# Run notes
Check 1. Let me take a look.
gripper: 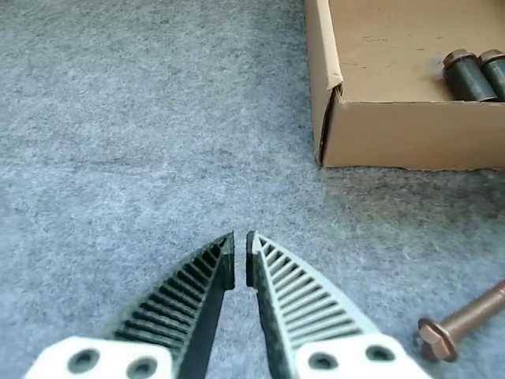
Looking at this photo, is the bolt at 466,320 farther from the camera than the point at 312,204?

no

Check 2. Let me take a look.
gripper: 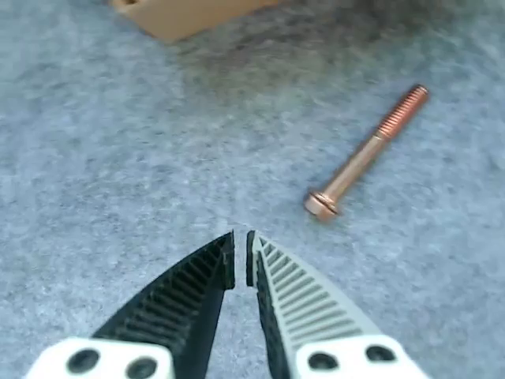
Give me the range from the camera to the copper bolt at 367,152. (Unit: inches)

6.2

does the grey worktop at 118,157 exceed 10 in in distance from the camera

no

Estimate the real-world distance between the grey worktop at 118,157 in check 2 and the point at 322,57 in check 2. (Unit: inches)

4.1

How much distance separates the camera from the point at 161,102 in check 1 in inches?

9.5

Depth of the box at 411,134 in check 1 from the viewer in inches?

6.7

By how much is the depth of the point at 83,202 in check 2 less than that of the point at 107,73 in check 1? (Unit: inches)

3.3

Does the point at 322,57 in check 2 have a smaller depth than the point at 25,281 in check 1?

yes

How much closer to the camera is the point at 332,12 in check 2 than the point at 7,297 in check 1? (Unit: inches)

1.2

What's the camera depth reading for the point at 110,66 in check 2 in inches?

6.5

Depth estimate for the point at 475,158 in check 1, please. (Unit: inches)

7.4

